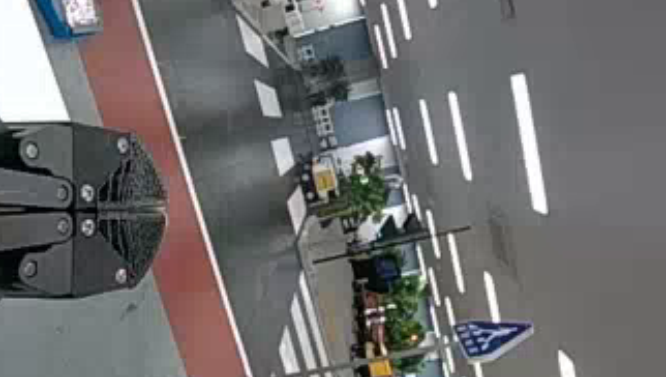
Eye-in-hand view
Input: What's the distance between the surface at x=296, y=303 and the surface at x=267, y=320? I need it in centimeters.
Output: 143.7
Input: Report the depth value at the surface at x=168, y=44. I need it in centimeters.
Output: 347.2
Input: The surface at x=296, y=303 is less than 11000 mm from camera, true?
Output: Yes
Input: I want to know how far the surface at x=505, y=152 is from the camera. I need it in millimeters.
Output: 4895
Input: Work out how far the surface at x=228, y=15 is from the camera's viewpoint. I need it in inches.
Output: 237.9
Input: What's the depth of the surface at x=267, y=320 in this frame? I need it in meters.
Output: 4.263
